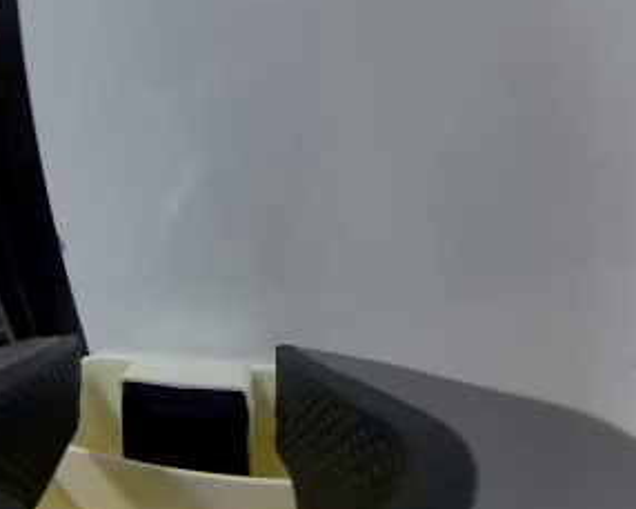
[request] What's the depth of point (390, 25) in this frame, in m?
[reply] Around 0.105 m
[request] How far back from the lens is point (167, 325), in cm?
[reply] Around 13.9 cm
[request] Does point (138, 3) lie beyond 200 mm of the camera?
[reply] No
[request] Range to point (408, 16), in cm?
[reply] Around 11.0 cm
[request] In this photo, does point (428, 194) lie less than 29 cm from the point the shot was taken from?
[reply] Yes
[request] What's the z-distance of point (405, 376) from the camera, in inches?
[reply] Around 3.3 in
